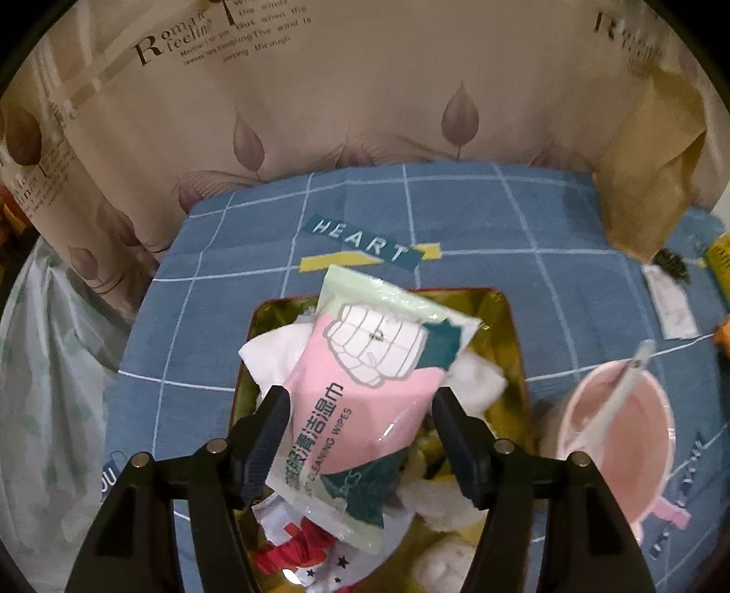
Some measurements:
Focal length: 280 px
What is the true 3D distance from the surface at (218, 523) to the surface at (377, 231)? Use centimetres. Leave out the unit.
26.9
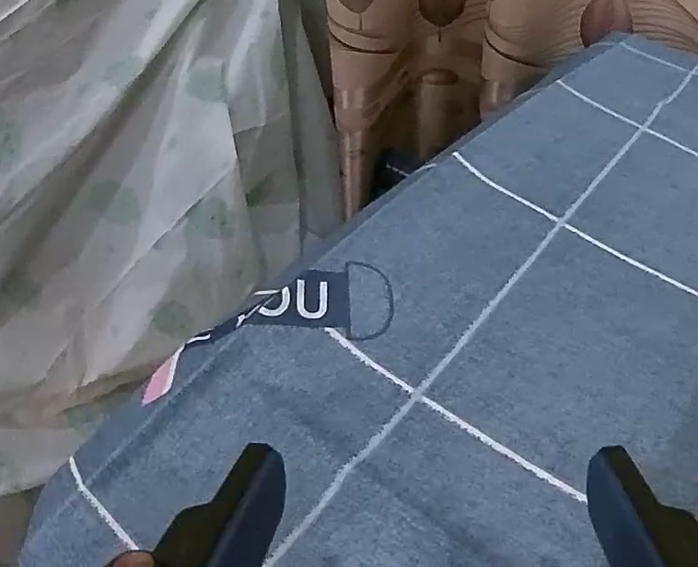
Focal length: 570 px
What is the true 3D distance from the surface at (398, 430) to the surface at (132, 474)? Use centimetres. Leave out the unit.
11.0
